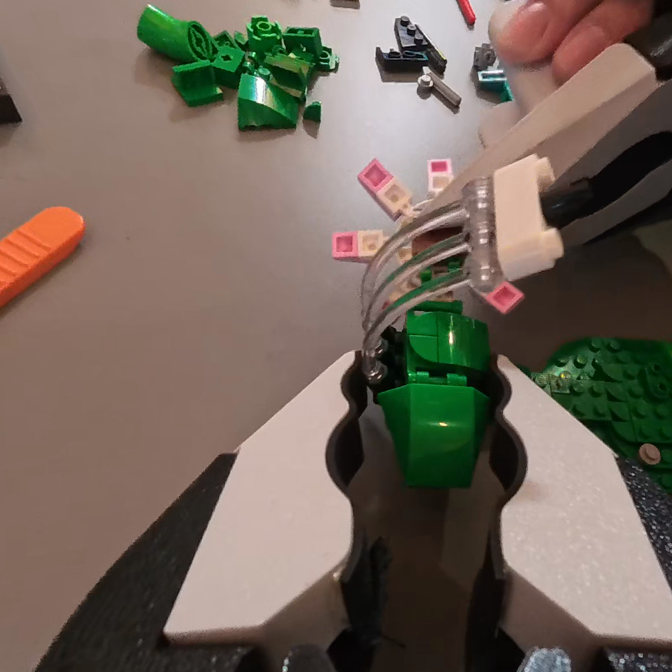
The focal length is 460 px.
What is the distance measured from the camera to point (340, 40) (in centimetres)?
27.4

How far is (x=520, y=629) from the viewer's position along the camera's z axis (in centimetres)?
6.2

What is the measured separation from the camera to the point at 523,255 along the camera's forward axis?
92 mm

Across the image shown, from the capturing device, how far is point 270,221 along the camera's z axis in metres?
0.204

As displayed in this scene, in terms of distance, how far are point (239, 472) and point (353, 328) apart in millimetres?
96

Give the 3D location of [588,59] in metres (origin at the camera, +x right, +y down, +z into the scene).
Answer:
(0.067, -0.071, 0.124)

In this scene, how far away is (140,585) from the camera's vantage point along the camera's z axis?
0.070 m

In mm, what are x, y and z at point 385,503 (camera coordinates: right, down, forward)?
(17, 55, 143)

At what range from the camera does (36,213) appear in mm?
199

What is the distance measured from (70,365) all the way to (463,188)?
13.3 cm

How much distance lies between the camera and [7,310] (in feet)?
0.580

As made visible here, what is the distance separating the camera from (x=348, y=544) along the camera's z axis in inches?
2.81

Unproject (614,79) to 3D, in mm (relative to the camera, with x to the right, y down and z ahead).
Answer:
(69, -62, 113)

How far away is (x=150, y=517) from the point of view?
141 millimetres
